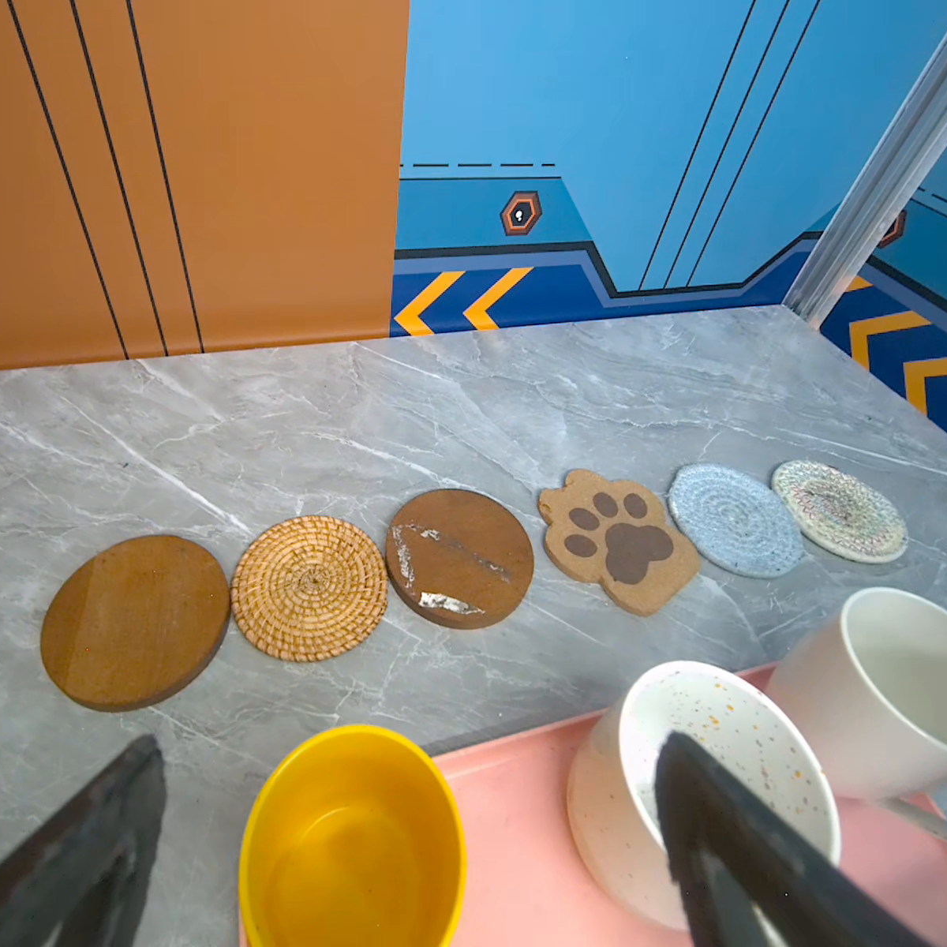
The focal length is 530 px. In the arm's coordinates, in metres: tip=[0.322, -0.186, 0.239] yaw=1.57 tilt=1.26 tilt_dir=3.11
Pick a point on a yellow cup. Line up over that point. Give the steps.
Yellow cup: at (355, 859)
Going straight down, the gripper lands at: (352, 941)
Error right in the picture ~ -0.001 m
Error up in the picture ~ 0.029 m
Picture right, in the arm's axes = (cos(yaw), sin(yaw)) = (cos(1.57), sin(1.57)) = (0.001, 1.000)
Picture up, in the arm's axes = (-sin(yaw), cos(yaw)) = (-1.000, 0.001)
Move = error right * picture right + error up * picture up = -0.001 * (0.001, 1.000) + 0.029 * (-1.000, 0.001) = (-0.029, -0.001) m
Target = tip + move = (0.322, -0.186) + (-0.029, -0.001) = (0.293, -0.187) m
Length of the move = sqrt((-0.029)**2 + (-0.001)**2) = 0.029 m
Lined up before moving (within 0.02 m)? 0.029 >= 0.02, so no
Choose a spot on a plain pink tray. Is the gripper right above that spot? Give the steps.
Plain pink tray: at (534, 899)
Going straight down, the gripper lands at: (352, 941)
Error right in the picture ~ 0.090 m
Error up in the picture ~ 0.016 m
Picture right, in the arm's axes = (cos(yaw), sin(yaw)) = (cos(1.57), sin(1.57)) = (0.001, 1.000)
Picture up, in the arm's axes = (-sin(yaw), cos(yaw)) = (-1.000, 0.001)
Move = error right * picture right + error up * picture up = 0.090 * (0.001, 1.000) + 0.016 * (-1.000, 0.001) = (-0.016, 0.090) m
Target = tip + move = (0.322, -0.186) + (-0.016, 0.090) = (0.306, -0.096) m
Length of the move = sqrt((-0.016)**2 + 0.090**2) = 0.091 m
Lined up (within 0.02 m)? 0.091 >= 0.02, so no
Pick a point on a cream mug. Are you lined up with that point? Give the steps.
Cream mug: at (876, 708)
Going straight down, the gripper lands at: (352, 941)
Error right in the picture ~ 0.232 m
Error up in the picture ~ 0.068 m
Picture right, in the arm's axes = (cos(yaw), sin(yaw)) = (cos(1.57), sin(1.57)) = (0.001, 1.000)
Picture up, in the arm's axes = (-sin(yaw), cos(yaw)) = (-1.000, 0.001)
Move = error right * picture right + error up * picture up = 0.232 * (0.001, 1.000) + 0.068 * (-1.000, 0.001) = (-0.068, 0.232) m
Target = tip + move = (0.322, -0.186) + (-0.068, 0.232) = (0.254, 0.046) m
Length of the move = sqrt((-0.068)**2 + 0.232**2) = 0.242 m
Lined up (within 0.02 m)? 0.242 >= 0.02, so no
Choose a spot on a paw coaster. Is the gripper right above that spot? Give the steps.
Paw coaster: at (613, 544)
Going straight down, the gripper lands at: (352, 941)
Error right in the picture ~ 0.185 m
Error up in the picture ~ 0.221 m
Picture right, in the arm's axes = (cos(yaw), sin(yaw)) = (cos(1.57), sin(1.57)) = (0.001, 1.000)
Picture up, in the arm's axes = (-sin(yaw), cos(yaw)) = (-1.000, 0.001)
Move = error right * picture right + error up * picture up = 0.185 * (0.001, 1.000) + 0.221 * (-1.000, 0.001) = (-0.221, 0.185) m
Target = tip + move = (0.322, -0.186) + (-0.221, 0.185) = (0.101, -0.001) m
Length of the move = sqrt((-0.221)**2 + 0.185**2) = 0.288 m
Lined up (within 0.02 m)? 0.288 >= 0.02, so no
